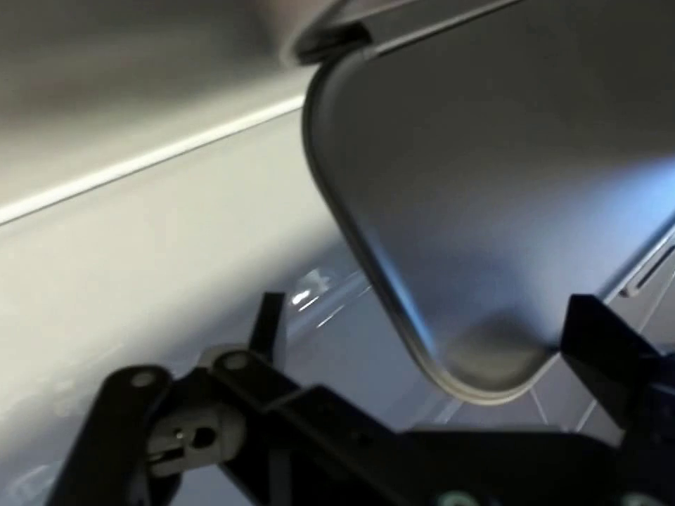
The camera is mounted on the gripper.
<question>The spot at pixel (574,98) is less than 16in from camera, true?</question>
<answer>Yes.</answer>
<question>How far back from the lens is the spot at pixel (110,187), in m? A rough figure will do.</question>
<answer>The spot at pixel (110,187) sits about 0.21m away.</answer>
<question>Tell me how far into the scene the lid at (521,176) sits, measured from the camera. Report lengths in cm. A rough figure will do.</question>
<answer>Somewhere near 17cm.</answer>
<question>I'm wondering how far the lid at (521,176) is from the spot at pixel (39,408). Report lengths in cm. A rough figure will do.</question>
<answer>My estimate is 19cm.</answer>
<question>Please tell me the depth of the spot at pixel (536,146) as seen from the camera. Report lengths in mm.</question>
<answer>Approximately 180mm.</answer>
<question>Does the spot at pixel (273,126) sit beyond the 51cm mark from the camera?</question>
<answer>No.</answer>
